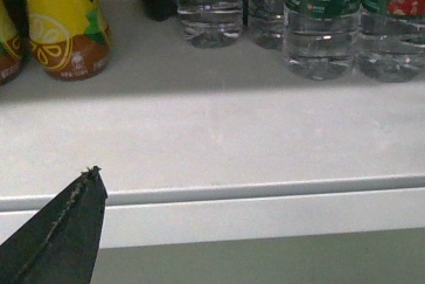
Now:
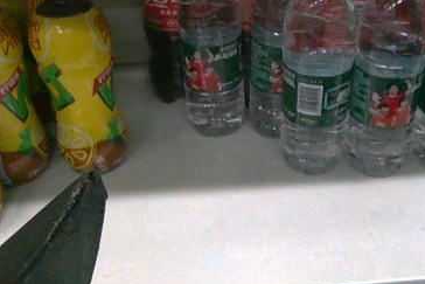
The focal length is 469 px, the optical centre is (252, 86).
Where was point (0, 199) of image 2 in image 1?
out of view
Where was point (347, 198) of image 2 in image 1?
[360, 100]
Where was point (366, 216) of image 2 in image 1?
[382, 117]
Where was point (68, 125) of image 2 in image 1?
[40, 14]
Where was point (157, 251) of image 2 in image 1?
[139, 148]
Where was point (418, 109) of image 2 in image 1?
out of view
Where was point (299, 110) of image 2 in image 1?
out of view
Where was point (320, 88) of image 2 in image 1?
out of view
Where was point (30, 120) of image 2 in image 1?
out of view
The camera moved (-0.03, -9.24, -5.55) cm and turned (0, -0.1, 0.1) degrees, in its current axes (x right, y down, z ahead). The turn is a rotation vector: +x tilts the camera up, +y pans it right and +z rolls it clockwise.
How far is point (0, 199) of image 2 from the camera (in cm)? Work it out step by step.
Match in image 1: out of view, so can't triangulate
Depth ≈ 39.7 cm
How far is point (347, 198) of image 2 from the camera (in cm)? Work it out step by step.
Match in image 1: (360, 100)
Lens distortion: small
Without the rotation = (360, 100) rotated by (0, 0.1, -0.1) degrees = (361, 100)
Parallax in y = 100 - 198 = -98 px
Pixels from centre = 100 - 86 = 14 px
Depth = (focal length * move down - pixels from centre * move ahead) / parallax = (469 * (-9.24) - 14 * (-5.55)) / (-98) = (-4333.56 - (-77.7)) / (-98) = -4255.86 / (-98) = 43.4 cm
